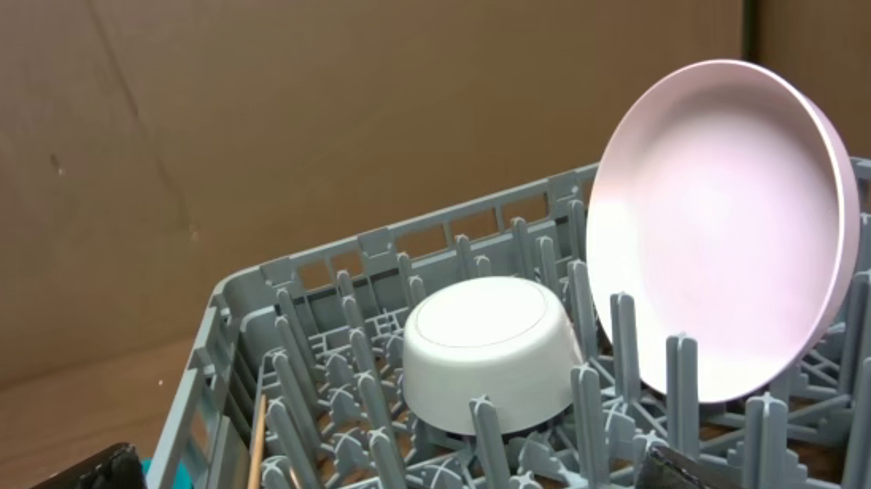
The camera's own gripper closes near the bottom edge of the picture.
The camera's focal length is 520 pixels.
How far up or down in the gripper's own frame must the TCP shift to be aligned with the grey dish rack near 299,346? Down by 171 mm.
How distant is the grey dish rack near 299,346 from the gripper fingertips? About 375 mm.
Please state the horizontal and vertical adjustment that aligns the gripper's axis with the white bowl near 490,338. Right by 55 mm / down by 75 mm.
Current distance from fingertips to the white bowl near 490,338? About 198 mm.
